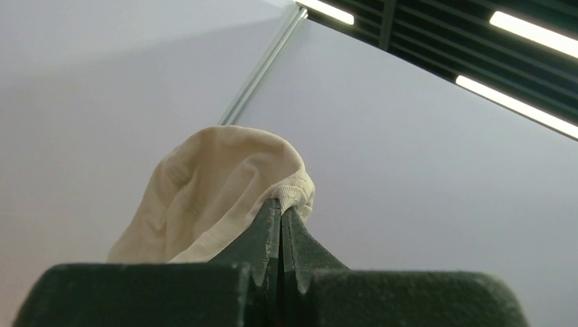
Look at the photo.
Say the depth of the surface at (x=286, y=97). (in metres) Estimated at 0.900 m.
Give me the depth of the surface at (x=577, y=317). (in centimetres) 69.4 cm.
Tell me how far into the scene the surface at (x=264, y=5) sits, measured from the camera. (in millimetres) Its depth is about 811 mm.
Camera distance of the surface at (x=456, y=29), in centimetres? 224.4 cm from the camera.
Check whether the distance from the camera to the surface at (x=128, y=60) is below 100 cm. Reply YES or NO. YES
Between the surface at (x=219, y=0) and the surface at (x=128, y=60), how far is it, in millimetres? Looks like 232 mm.
